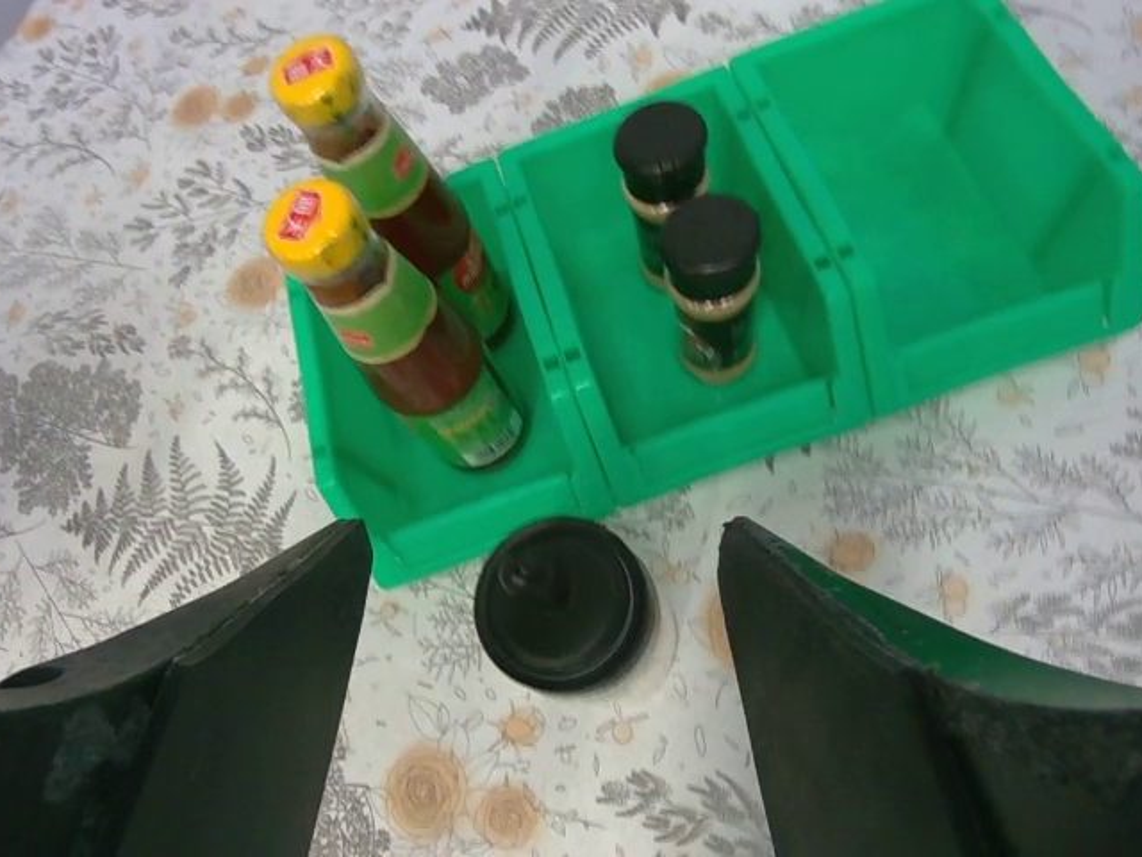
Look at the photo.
> is the black lid at (566, 590) thinner than 0.045 m across
No.
> is the black-capped jar at (712, 232) thinner than 0.018 m across
No.
> Between the green divided bin at (969, 186) and the black lid at (566, 590), which is further from where the shot was taken? Tell me briefly.
Farther: the green divided bin
